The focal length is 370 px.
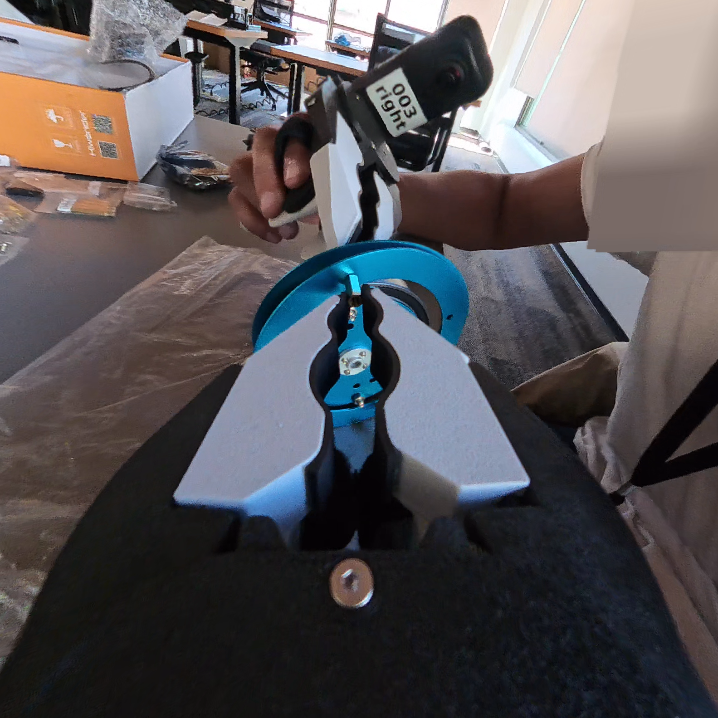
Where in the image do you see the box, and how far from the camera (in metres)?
[19, 114], 0.332 metres

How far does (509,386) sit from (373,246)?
1415mm

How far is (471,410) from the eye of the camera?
83 millimetres

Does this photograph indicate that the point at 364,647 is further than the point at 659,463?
No

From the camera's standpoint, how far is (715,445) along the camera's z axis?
26.2cm

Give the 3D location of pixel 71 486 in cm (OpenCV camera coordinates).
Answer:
(-13.3, 5.7, 17.5)

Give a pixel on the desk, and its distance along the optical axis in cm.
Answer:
(42,308), 24.5 cm

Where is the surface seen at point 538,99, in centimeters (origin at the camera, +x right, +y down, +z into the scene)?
(188.5, -276.0, 360.4)

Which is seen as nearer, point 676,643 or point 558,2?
point 676,643

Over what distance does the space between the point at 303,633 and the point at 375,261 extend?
132mm

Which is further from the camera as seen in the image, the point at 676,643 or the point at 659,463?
the point at 659,463

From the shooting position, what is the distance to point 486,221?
1.402 feet

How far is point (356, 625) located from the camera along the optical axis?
49 mm

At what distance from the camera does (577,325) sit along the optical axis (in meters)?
1.883

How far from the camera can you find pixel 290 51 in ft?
6.220

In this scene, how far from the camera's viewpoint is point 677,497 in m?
0.324

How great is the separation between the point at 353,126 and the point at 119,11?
1.798 ft

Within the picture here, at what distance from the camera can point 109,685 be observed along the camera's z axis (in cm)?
4.5

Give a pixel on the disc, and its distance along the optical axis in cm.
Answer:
[400, 266], 16.3 cm

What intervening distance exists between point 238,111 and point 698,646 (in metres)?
3.035
